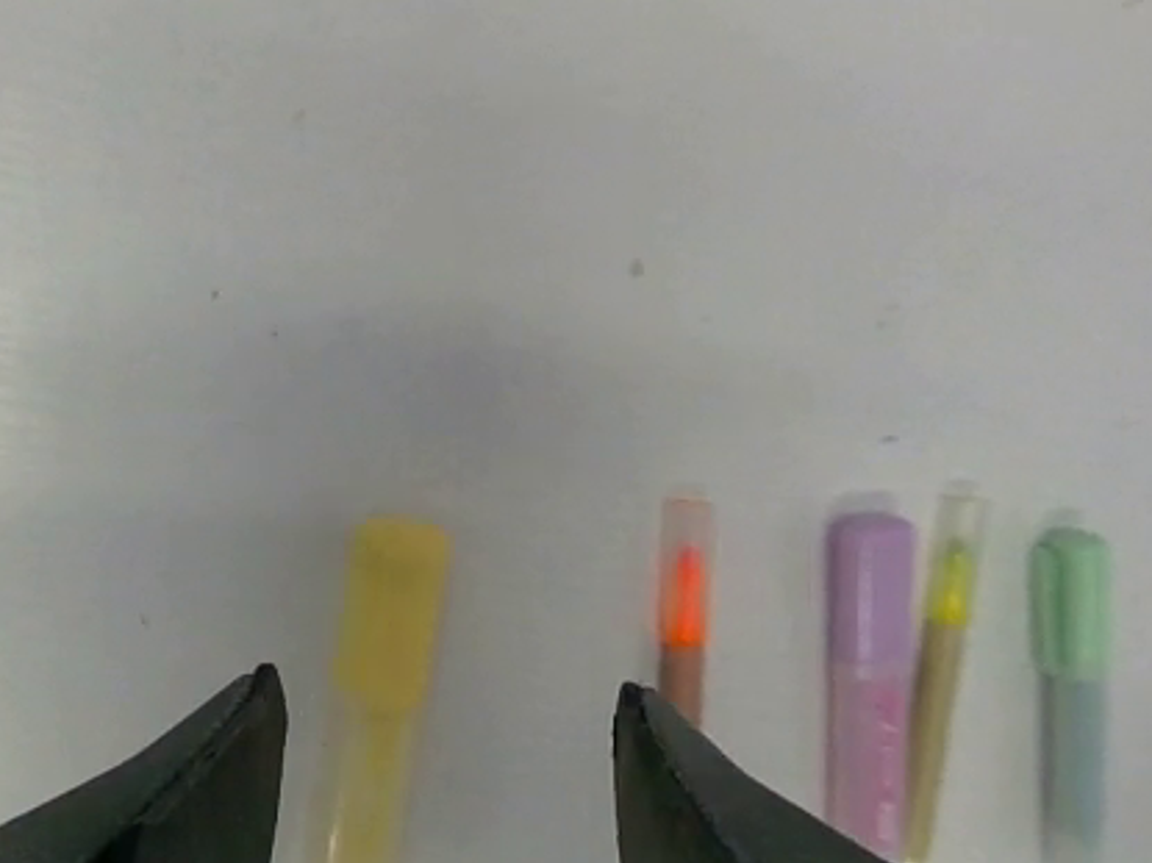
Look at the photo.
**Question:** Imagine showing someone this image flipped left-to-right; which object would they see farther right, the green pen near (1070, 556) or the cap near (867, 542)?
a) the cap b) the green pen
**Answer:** a

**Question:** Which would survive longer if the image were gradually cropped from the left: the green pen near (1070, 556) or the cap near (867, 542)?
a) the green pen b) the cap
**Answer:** a

